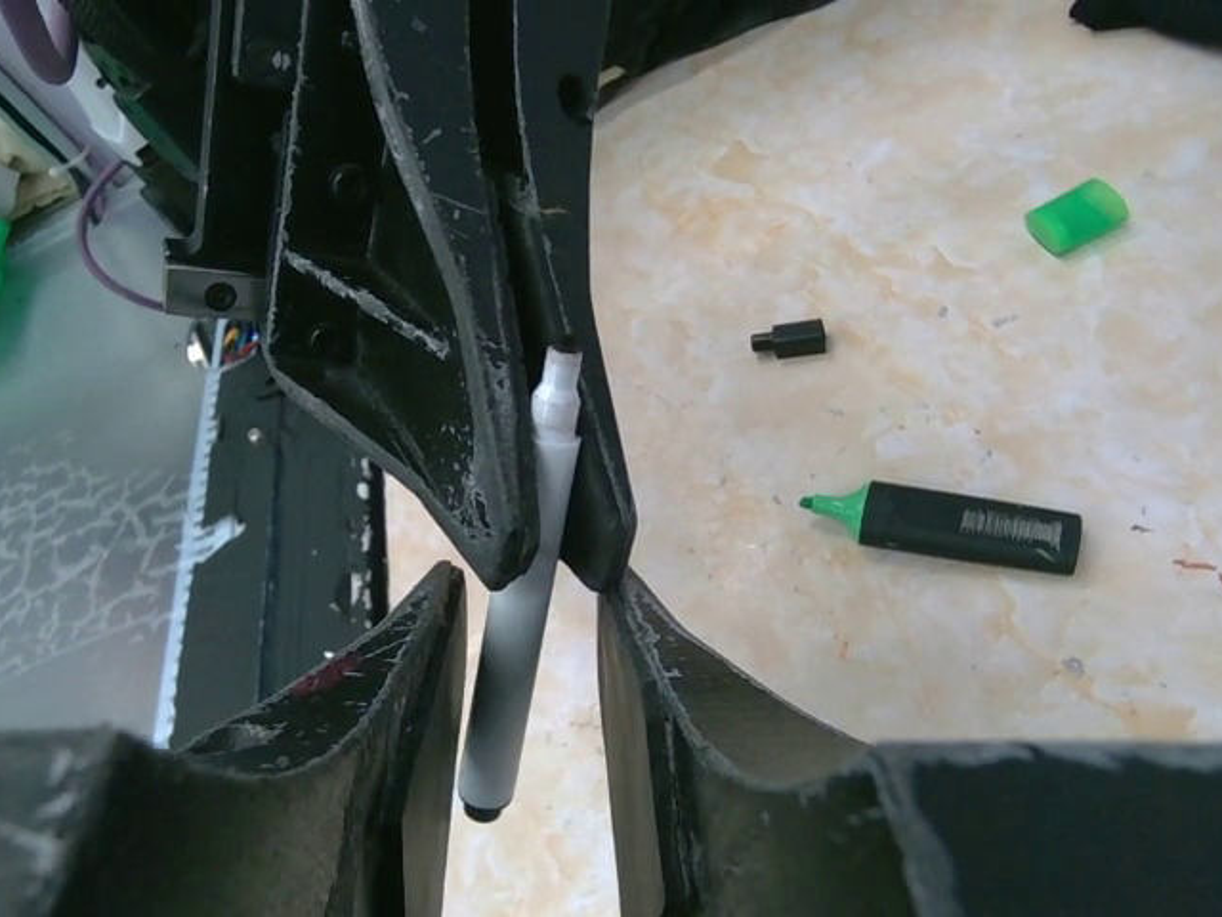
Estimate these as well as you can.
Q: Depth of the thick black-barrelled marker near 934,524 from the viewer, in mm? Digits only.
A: 308
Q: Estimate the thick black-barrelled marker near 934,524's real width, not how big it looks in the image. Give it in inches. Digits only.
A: 0.9
